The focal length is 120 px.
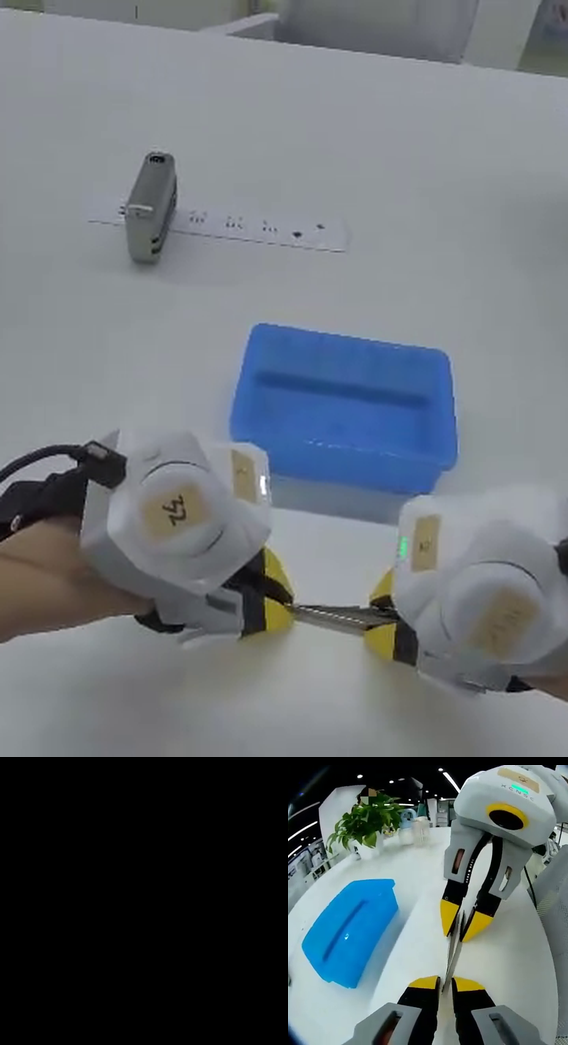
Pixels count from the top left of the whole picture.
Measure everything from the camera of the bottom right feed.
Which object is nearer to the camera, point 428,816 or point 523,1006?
point 523,1006

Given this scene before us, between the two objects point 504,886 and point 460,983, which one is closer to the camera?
point 460,983

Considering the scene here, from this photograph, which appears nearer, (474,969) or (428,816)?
(474,969)

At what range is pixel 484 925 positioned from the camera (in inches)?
4.89

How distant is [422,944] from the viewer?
15.6cm

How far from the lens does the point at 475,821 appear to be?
3.21 inches

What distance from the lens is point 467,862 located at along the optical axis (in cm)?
11.2

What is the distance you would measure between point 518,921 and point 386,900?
0.688ft

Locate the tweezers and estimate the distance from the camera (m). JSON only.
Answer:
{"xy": [453, 947], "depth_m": 0.146}

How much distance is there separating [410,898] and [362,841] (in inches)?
16.93

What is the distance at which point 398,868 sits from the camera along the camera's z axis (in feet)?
1.189

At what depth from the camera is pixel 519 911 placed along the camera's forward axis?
0.172m

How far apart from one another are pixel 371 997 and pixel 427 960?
88 millimetres

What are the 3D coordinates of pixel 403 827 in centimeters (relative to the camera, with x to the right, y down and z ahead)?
(-14.3, -41.4, 55.4)

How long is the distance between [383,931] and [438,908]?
3.83 inches

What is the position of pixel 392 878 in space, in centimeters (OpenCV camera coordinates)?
(-9.5, -7.1, 31.5)

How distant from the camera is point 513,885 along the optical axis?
0.102 m

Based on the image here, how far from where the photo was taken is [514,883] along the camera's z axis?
101 millimetres
